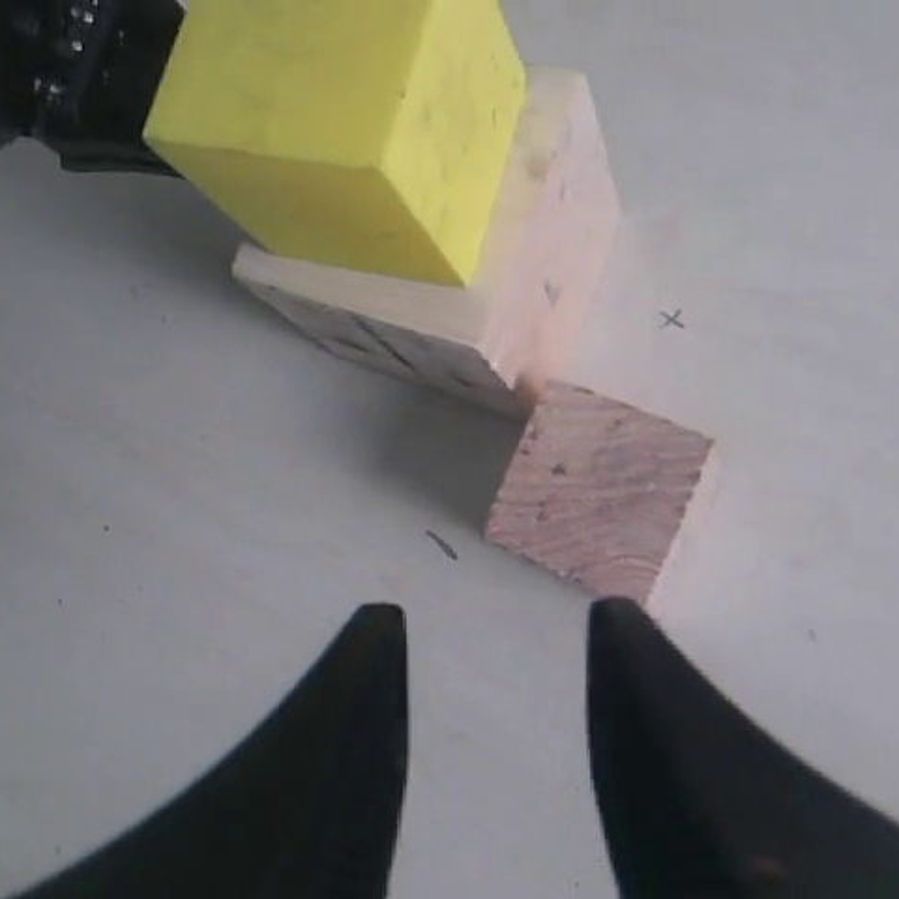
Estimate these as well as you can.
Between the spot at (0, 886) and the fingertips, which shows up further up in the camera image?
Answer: The fingertips.
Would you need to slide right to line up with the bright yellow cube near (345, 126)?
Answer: No.
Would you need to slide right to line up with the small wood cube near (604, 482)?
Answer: Yes.
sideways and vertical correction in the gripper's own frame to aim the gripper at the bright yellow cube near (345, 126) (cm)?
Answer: 2.9 centimetres left / 6.3 centimetres up.
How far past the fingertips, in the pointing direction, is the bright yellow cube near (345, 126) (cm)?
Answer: 9.4 centimetres.
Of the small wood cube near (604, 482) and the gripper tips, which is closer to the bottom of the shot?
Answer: The gripper tips.
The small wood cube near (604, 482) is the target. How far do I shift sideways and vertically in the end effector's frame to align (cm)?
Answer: 3.1 centimetres right / 3.0 centimetres down.
